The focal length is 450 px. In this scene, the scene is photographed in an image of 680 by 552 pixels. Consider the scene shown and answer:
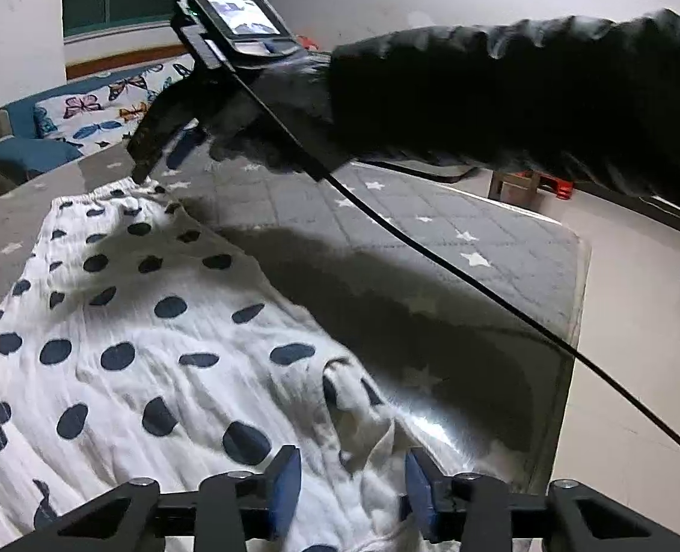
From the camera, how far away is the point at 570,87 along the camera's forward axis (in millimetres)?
216

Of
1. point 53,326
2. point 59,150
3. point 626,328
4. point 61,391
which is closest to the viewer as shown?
point 61,391

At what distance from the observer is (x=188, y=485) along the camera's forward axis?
164 millimetres

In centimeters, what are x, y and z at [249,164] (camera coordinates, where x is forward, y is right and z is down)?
(52.1, -10.8, -13.5)

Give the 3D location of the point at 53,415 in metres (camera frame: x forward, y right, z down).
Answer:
(0.180, -0.143, 0.063)

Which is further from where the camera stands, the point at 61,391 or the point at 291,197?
the point at 291,197

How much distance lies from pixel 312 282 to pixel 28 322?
196 mm

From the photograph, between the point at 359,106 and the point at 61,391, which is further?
the point at 359,106

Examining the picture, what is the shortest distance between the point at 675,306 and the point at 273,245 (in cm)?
212.5

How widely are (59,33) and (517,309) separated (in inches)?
97.02

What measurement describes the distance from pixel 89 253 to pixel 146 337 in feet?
0.438

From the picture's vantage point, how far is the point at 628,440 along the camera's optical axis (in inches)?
41.72

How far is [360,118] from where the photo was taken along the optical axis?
0.945 ft

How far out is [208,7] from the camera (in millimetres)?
281

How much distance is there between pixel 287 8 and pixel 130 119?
1.986 meters

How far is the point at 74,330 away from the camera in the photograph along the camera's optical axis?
0.245 m

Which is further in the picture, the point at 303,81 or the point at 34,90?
the point at 34,90

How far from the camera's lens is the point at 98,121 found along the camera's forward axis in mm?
1813

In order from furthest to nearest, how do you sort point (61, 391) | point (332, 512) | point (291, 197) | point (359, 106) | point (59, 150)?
1. point (59, 150)
2. point (291, 197)
3. point (359, 106)
4. point (61, 391)
5. point (332, 512)

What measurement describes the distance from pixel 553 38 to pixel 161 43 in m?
3.166

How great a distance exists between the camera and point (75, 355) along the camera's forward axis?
0.224 meters

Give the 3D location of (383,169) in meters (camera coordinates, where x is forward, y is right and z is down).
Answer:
(0.516, 0.049, -0.126)

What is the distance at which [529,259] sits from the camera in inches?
13.62
